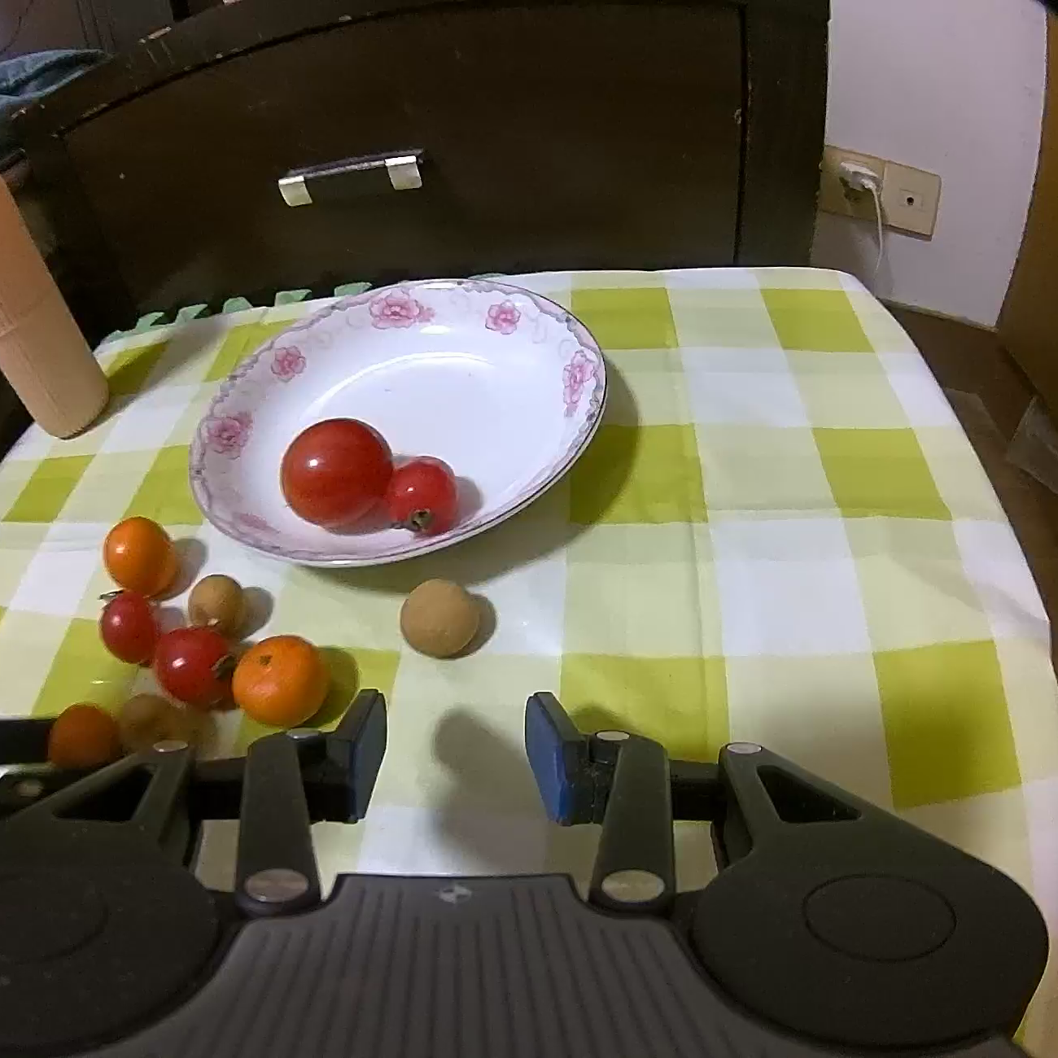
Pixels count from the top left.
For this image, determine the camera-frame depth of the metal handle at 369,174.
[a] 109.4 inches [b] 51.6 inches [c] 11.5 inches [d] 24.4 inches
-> [c]
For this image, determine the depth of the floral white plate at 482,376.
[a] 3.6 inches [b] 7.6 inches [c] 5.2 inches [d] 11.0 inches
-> [d]
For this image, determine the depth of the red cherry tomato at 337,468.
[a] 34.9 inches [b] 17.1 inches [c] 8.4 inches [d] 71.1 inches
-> [c]
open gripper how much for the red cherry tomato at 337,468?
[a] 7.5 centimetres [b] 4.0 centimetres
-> [b]
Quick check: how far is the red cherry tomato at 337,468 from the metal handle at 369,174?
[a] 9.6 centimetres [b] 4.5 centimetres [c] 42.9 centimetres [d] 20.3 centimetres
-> [d]
